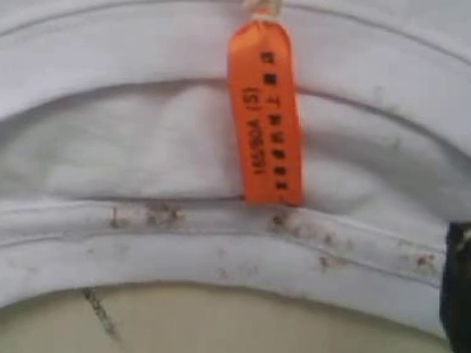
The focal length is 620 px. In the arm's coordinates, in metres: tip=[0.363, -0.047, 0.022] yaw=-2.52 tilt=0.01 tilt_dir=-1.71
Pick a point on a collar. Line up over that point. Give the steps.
Collar: pixel (171, 225)
Where the gripper would land: (199, 191)
Gap right in the image ≈ -0.007 m
Gap up in the image ≈ -0.010 m
Image right, in the arm's axes = (cos(yaw), sin(yaw)) = (cos(-2.52), sin(-2.52)) = (-0.813, -0.582)
Image up, in the arm's axes = (-sin(yaw), cos(yaw)) = (0.582, -0.813)
Move = gap right × image right + gap up × image up = -0.007 × (-0.813, -0.582) + (-0.010) × (0.582, -0.813) = (0.000, 0.012) m
Target = tip + move = (0.363, -0.047) + (0.000, 0.012) = (0.363, -0.035) m
Distance to move = √(0.000² + 0.012²) = 0.012 m
Lined up already (within 0.02 m)? 0.012 < 0.02, so yes
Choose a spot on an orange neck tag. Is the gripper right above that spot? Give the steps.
Orange neck tag: pixel (263, 113)
Where the gripper would land: (199, 191)
Gap right in the image ≈ 0.013 m
Gap up in the image ≈ 0.024 m
Image right, in the arm's axes = (cos(yaw), sin(yaw)) = (cos(-2.52), sin(-2.52)) = (-0.813, -0.582)
Image up, in the arm's axes = (-sin(yaw), cos(yaw)) = (0.582, -0.813)
Move = gap right × image right + gap up × image up = 0.013 × (-0.813, -0.582) + 0.024 × (0.582, -0.813) = (0.003, -0.027) m
Target = tip + move = (0.363, -0.047) + (0.003, -0.027) = (0.366, -0.074) m
Distance to move = √(0.003² + (-0.027)²) = 0.027 m
Lined up (within 0.02 m)? 0.027 ≥ 0.02, so no
